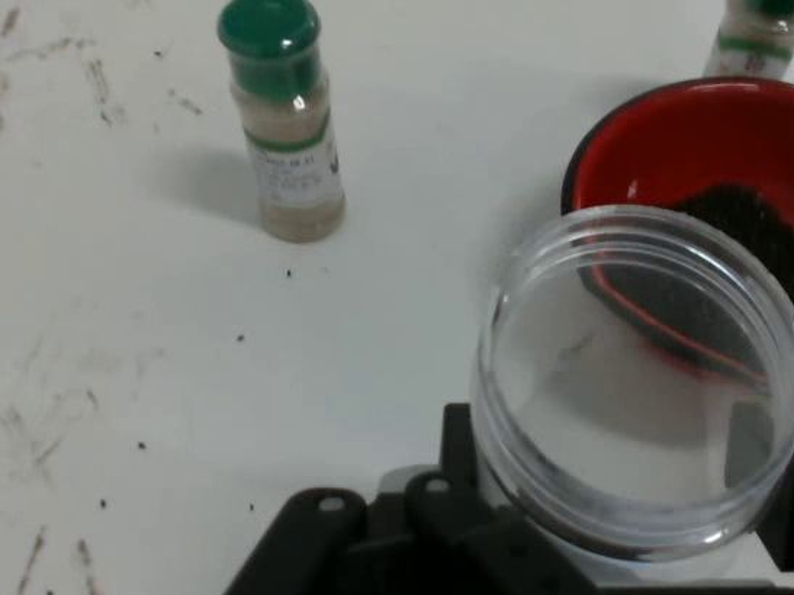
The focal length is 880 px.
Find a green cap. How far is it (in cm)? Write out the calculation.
Position in the image: (269, 37)
Edges: (228, 50), (315, 50)
Size in pixels = 315 - 228 = 87 px
Actual size: about 3.0 cm
Depth = focal length * actual size / size in pixels = 880 * 3.0 / 87 = 30.3 cm
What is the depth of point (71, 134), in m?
0.423
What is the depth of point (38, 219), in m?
0.394
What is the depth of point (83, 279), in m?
0.377
